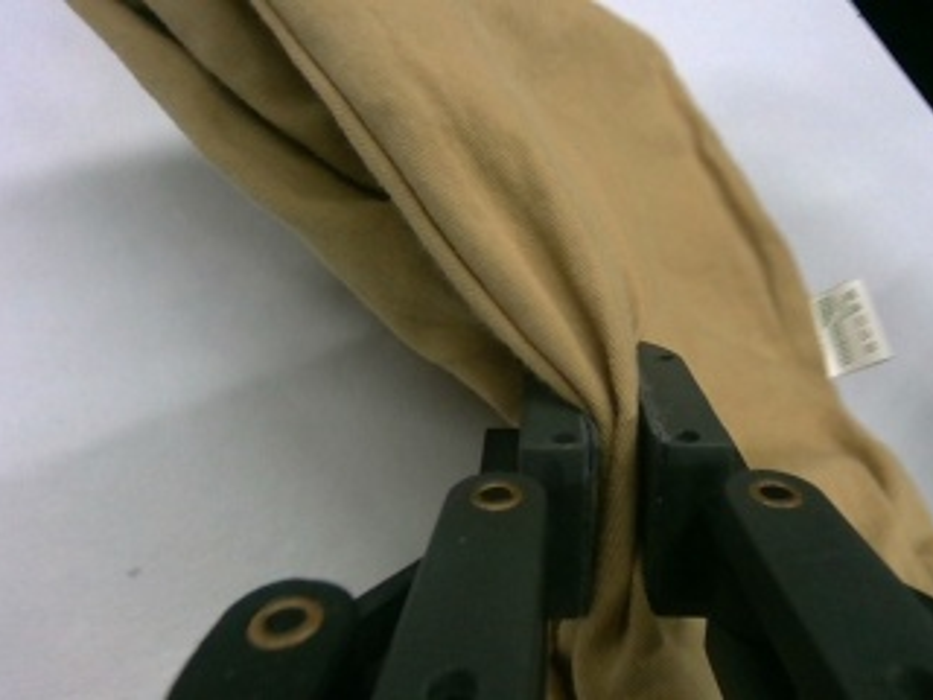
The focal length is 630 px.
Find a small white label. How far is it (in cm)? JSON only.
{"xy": [855, 348], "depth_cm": 18.1}
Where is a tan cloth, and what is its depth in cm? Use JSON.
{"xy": [473, 141], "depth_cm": 8.5}
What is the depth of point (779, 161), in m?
0.265
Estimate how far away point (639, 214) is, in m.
0.190
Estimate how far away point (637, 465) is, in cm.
8.8
